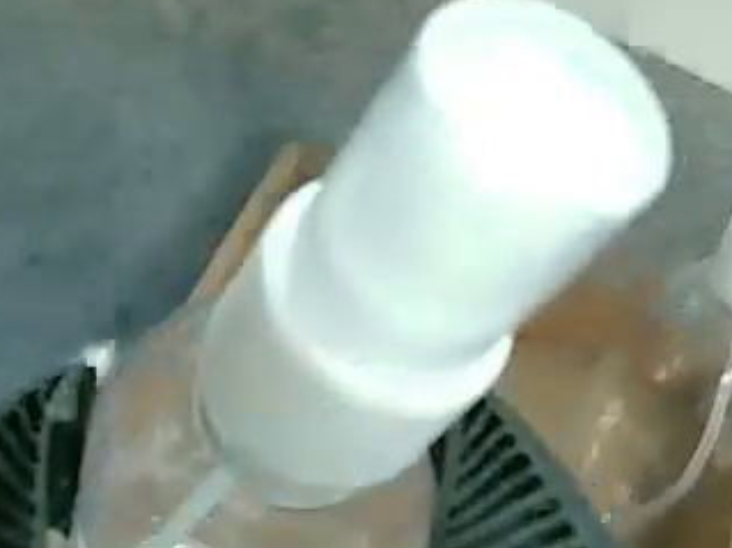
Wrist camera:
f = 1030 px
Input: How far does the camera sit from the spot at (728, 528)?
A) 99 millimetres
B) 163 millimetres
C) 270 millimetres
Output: C
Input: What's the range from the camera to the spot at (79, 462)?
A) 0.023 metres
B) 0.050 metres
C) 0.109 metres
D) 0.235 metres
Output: C
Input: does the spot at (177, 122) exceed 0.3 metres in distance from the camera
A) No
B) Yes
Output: B
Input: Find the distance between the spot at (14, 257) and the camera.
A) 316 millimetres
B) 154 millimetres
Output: A
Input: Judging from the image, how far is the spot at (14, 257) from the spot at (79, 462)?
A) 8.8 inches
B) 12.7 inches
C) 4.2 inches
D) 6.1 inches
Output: A
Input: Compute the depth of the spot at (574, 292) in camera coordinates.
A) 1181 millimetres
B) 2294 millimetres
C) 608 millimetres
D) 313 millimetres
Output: D
